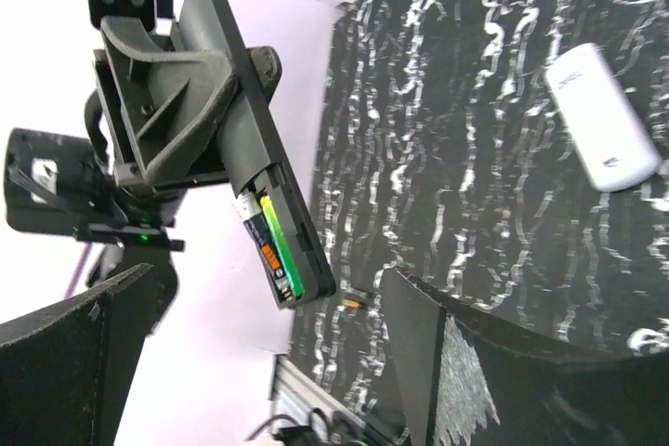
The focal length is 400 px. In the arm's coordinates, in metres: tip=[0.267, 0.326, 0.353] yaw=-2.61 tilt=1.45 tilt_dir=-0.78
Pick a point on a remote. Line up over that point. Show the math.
Remote: pixel (261, 177)
Where the gripper would land: (297, 278)
Error right in the picture ≈ 0.001 m
Error up in the picture ≈ 0.040 m
Picture right, in the arm's axes = (cos(yaw), sin(yaw)) = (cos(-2.61), sin(-2.61)) = (-0.862, -0.507)
Picture up, in the arm's axes = (-sin(yaw), cos(yaw)) = (0.507, -0.862)
Move = error right * picture right + error up * picture up = 0.001 * (-0.862, -0.507) + 0.040 * (0.507, -0.862) = (0.019, -0.035) m
Target = tip + move = (0.267, 0.326) + (0.019, -0.035) = (0.286, 0.291) m
Length of the move = sqrt(0.019^2 + (-0.035)^2) = 0.040 m
Lined up before the move (within 0.02 m)? 0.040 >= 0.02, so no
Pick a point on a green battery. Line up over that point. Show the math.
Green battery: pixel (282, 246)
Where the gripper would land: (297, 278)
Error right in the picture ≈ -0.003 m
Error up in the picture ≈ 0.013 m
Picture right, in the arm's axes = (cos(yaw), sin(yaw)) = (cos(-2.61), sin(-2.61)) = (-0.862, -0.507)
Picture up, in the arm's axes = (-sin(yaw), cos(yaw)) = (0.507, -0.862)
Move = error right * picture right + error up * picture up = -0.003 * (-0.862, -0.507) + 0.013 * (0.507, -0.862) = (0.009, -0.010) m
Target = tip + move = (0.267, 0.326) + (0.009, -0.010) = (0.276, 0.316) m
Length of the move = sqrt(0.009^2 + (-0.010)^2) = 0.013 m
Lined up before the move (within 0.02 m)? 0.013 < 0.02, so yes
